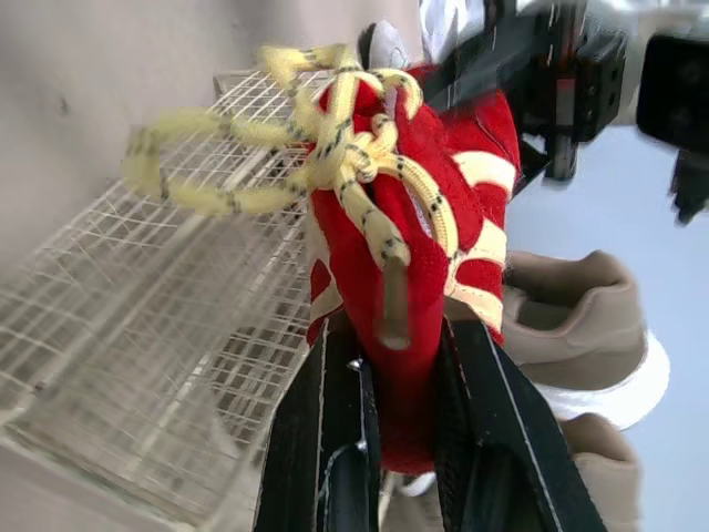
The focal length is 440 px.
Who is nearer to the camera, the spot at [557, 101] or the spot at [408, 351]?
=> The spot at [408, 351]
Can you tell how far the spot at [400, 185] is from the camera?
=> 7.3 centimetres
Is the spot at [330, 378] or is the spot at [400, 144] the farther one from the camera?
=> The spot at [400, 144]
Would the spot at [605, 316] be more than 10 centimetres from the camera in this shot?
=> Yes
